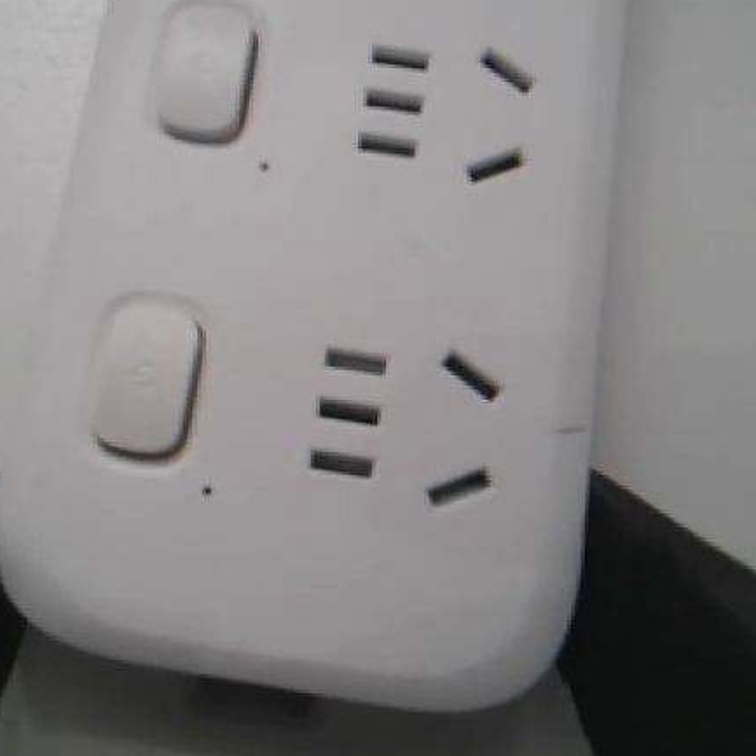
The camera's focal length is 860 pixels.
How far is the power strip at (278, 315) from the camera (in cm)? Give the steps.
True size ≈ 6.5 cm
Edges: (44, 297), (596, 341)
Size in the image = √((596 − 44)² + (341 − 297)²) = 554 px
Distance = focal length × true size / size in the image = 860 × 6.5 / 554 = 10.1 cm
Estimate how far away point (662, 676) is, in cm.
9.3
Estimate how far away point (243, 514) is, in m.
0.094
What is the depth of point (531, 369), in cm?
9.8
